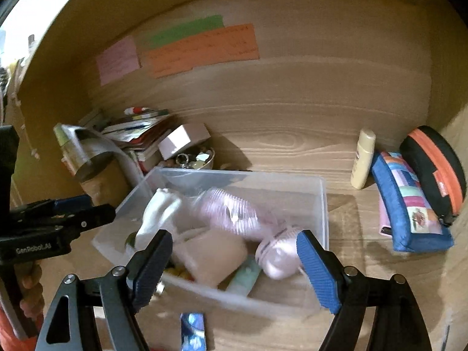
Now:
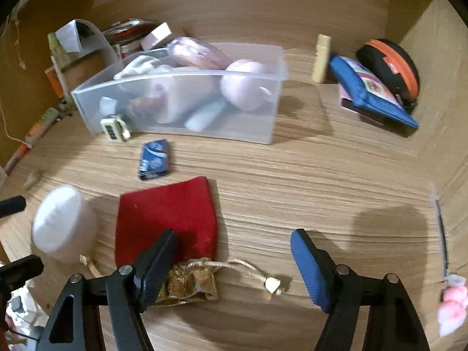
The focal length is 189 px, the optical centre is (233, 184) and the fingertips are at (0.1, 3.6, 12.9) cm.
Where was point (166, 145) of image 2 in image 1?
[202, 322]
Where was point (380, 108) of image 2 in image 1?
[421, 250]
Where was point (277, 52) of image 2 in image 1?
[316, 183]
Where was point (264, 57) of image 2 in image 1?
[303, 188]
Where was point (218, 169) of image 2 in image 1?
[251, 350]
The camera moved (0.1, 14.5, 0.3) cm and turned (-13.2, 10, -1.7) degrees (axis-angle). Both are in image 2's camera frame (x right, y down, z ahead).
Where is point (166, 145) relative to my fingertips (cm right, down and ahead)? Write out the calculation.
Match in image 1: (202, 322)
Lens distortion: too large to triangulate
Estimated depth ≈ 17.9 cm
Right of the camera ≈ -6.8 cm
Down from the camera ≈ -3.9 cm
From the fingertips = (right, down, depth) - fingertips = (-6.8, -3.9, 17.9) - (0.1, 3.6, 12.9) = (-6.9, -7.5, 5.0) cm
Would closing now pinch that exact spot? no
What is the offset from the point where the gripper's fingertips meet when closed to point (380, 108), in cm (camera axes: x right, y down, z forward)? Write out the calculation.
Match in image 1: (421, 250)
Lens distortion: too large to triangulate
Estimated depth ≈ 17.4 cm
Right of the camera ≈ 19.0 cm
Down from the camera ≈ -9.8 cm
From the fingertips = (right, down, depth) - fingertips = (19.0, -9.8, 17.4) - (0.1, 3.6, 12.9) = (18.9, -13.4, 4.5) cm
Would closing now pinch that exact spot? no
